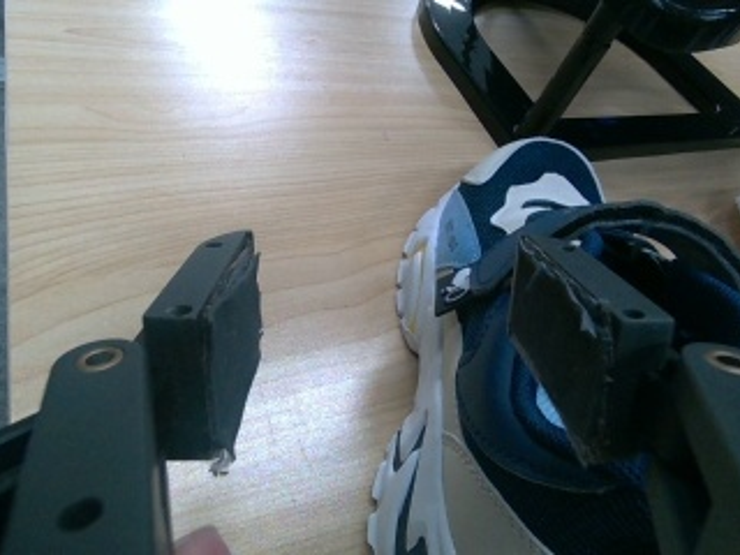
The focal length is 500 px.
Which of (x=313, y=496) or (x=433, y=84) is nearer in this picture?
(x=313, y=496)

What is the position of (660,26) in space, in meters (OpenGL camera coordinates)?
(0.135, 0.117, -0.236)

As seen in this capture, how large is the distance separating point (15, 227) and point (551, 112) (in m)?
0.27

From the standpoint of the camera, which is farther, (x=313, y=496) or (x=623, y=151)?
(x=623, y=151)

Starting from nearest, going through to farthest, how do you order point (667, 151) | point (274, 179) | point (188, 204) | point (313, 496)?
1. point (313, 496)
2. point (188, 204)
3. point (274, 179)
4. point (667, 151)

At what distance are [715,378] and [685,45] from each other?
240 millimetres

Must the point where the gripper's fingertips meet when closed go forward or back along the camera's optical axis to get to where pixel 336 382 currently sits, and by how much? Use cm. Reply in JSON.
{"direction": "forward", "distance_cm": 8.4}

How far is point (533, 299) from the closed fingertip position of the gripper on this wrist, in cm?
3.3

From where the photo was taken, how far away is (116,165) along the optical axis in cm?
21.8

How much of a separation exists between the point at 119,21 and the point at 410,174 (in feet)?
0.60

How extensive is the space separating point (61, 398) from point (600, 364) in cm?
7.6

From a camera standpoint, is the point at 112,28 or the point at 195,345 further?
the point at 112,28

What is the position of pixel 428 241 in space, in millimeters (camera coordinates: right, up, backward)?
(24, 15, -209)

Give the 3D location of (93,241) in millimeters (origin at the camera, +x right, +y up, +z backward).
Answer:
(-109, 14, -194)

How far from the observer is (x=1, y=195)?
91.1 cm

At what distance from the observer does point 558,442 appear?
98mm

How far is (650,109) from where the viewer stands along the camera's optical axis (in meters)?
0.40

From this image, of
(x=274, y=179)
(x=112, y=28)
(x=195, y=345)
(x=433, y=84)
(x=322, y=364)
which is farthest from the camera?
(x=433, y=84)

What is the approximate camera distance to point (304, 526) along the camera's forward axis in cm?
16.0

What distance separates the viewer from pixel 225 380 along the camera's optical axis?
0.268ft

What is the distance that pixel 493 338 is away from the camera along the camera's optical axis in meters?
0.13

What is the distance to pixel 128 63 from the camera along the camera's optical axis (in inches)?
10.09

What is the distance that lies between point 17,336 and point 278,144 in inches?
5.71

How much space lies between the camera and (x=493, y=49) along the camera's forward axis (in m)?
0.38

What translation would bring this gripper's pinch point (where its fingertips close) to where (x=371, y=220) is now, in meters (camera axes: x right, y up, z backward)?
(-0.001, 0.023, -0.136)

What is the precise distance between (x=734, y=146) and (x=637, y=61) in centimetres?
11.1

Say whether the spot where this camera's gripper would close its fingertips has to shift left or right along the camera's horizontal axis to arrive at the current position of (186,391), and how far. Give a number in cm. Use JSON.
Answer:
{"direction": "left", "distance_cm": 2.9}
